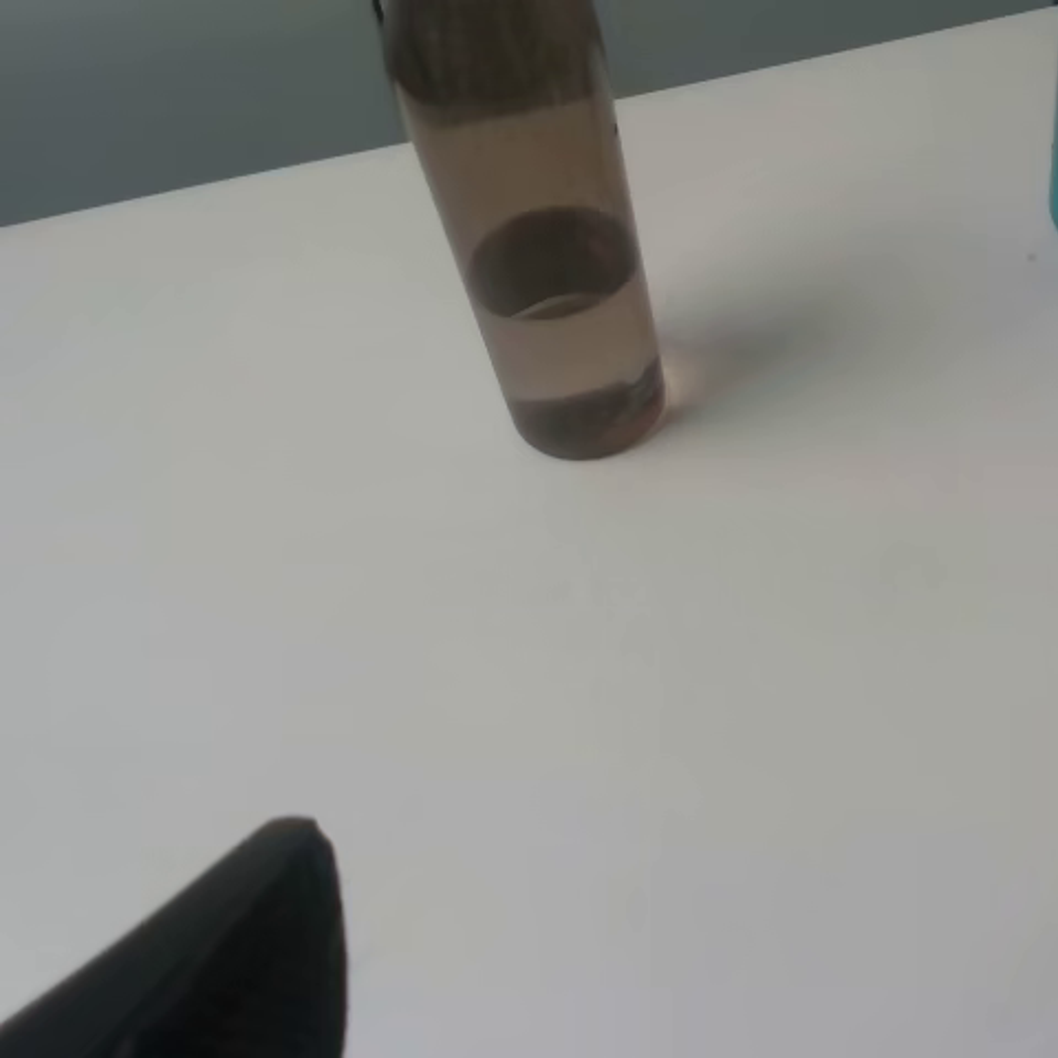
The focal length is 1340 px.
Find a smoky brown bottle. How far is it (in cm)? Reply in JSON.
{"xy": [501, 78], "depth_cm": 37.6}
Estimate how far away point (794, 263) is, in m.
0.553
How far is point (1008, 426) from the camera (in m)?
0.482
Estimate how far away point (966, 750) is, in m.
0.399
